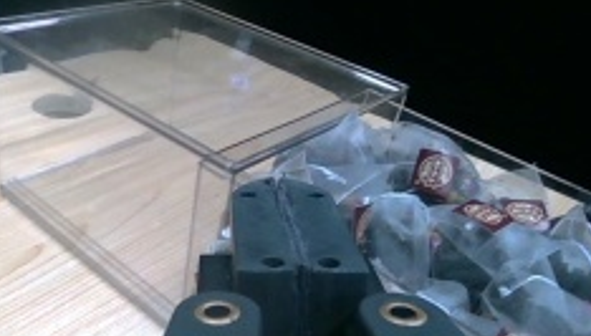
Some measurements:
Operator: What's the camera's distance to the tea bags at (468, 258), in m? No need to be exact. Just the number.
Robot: 0.23
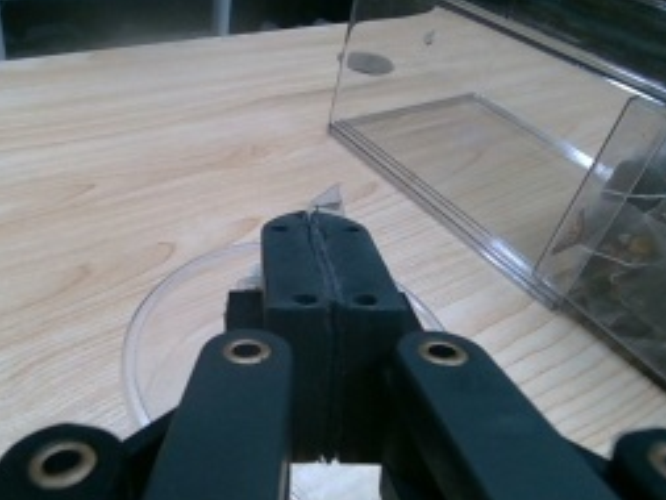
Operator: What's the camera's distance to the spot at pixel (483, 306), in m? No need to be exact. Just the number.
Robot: 0.29
